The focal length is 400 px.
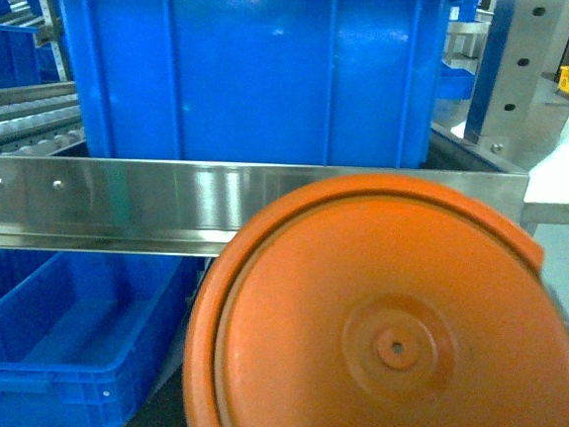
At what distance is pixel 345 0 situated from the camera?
0.32 metres

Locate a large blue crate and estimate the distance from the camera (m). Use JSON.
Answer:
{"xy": [252, 68], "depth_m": 0.346}

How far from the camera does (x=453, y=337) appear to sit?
0.430 ft

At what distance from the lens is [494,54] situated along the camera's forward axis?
470 mm

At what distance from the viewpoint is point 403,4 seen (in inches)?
12.69

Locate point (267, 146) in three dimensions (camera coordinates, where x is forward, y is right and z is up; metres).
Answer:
(0.373, -0.016, 0.063)

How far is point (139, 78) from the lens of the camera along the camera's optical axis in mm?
355

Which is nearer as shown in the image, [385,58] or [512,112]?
[385,58]

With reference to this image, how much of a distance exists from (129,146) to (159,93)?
0.06m

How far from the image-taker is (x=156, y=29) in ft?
1.11

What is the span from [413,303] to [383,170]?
254 mm

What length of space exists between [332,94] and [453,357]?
27.2 centimetres

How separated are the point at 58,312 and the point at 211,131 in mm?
896

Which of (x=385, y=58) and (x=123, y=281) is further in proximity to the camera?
(x=123, y=281)

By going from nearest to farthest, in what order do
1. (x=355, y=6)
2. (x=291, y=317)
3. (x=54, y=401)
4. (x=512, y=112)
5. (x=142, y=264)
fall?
(x=291, y=317) → (x=355, y=6) → (x=512, y=112) → (x=54, y=401) → (x=142, y=264)

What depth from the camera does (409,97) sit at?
35.2 cm

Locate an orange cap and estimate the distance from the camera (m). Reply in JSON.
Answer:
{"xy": [393, 325], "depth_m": 0.134}

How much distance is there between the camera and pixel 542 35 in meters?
0.44

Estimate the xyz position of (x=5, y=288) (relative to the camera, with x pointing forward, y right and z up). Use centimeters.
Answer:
(106.4, -74.4, -20.0)
